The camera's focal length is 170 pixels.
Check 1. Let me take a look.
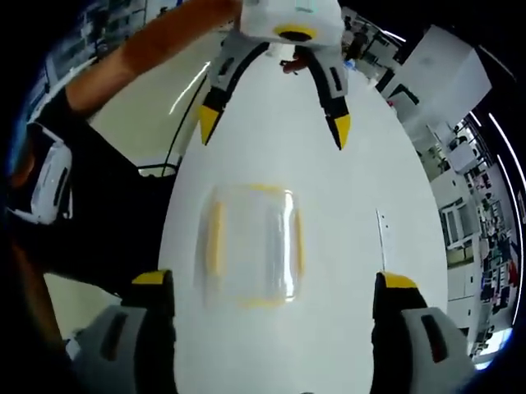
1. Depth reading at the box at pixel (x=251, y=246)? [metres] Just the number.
0.338
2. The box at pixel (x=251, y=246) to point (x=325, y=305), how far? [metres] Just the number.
0.215
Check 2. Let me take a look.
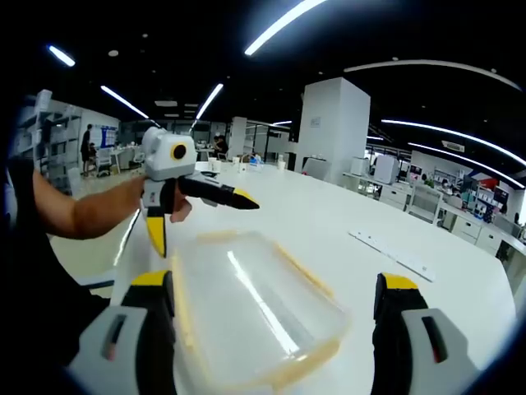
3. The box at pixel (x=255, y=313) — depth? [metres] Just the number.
0.194
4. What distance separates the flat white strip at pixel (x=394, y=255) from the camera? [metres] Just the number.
0.352
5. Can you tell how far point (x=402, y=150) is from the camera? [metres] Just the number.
4.629
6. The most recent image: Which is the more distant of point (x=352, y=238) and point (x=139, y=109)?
point (x=139, y=109)
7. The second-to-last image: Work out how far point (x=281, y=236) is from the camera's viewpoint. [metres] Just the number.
0.364
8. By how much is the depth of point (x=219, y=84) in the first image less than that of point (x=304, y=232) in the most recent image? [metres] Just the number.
0.312
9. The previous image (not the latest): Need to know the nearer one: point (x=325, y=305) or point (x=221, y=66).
point (x=221, y=66)
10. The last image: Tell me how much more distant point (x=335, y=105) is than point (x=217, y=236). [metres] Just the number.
2.272
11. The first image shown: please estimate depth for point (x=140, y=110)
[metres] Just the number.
1.262
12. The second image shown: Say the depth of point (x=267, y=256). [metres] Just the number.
0.328
